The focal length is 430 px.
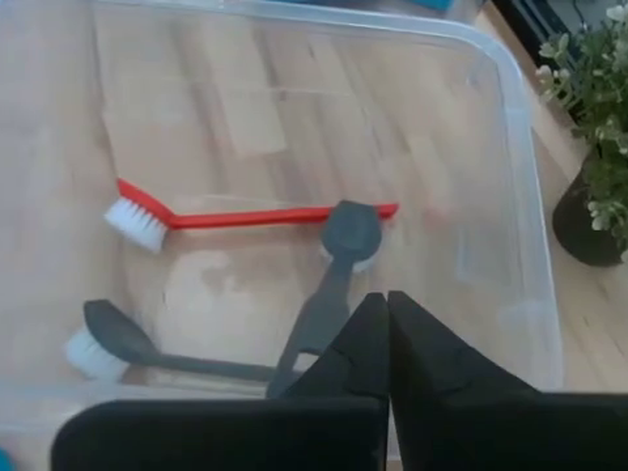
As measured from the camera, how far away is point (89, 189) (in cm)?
33.2

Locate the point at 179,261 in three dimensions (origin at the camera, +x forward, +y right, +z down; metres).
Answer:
(0.306, -0.094, 0.018)

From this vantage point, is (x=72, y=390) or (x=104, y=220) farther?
(x=104, y=220)

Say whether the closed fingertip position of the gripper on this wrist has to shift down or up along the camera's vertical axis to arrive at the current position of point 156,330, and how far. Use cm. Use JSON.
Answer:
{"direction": "down", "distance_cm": 4.4}

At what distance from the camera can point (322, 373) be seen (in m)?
0.064

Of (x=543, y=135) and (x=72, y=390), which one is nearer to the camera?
(x=72, y=390)

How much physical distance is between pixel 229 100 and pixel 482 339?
10.97 inches

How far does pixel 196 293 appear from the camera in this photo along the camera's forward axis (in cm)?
29.6

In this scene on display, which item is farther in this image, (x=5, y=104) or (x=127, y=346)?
(x=5, y=104)

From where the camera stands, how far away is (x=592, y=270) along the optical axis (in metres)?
0.301

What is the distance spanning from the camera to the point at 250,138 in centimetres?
35.2

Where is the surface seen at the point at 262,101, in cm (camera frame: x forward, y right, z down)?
(36.8, -4.3, -11.5)

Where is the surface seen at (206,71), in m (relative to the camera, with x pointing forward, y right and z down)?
(0.383, -0.095, -0.146)

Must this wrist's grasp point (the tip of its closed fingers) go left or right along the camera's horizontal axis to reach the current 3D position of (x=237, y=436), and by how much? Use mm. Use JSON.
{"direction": "left", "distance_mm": 25}

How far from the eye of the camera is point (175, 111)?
363mm

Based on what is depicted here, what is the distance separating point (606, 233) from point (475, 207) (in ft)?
0.299

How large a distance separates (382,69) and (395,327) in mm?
348

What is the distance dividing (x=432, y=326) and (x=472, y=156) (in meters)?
0.297

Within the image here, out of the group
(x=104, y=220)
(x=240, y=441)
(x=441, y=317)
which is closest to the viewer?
(x=240, y=441)

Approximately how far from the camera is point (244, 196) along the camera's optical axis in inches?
12.93

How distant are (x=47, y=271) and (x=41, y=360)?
0.061 metres

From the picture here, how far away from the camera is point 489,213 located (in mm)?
321

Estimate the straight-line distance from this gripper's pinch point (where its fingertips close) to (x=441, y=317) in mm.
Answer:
196

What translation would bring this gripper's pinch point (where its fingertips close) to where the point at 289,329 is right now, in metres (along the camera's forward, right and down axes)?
(0.177, -0.034, 0.043)

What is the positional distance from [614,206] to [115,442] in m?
0.220

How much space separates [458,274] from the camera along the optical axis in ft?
0.985

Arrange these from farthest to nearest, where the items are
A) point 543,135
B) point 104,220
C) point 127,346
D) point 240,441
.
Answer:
point 543,135 > point 104,220 > point 127,346 > point 240,441
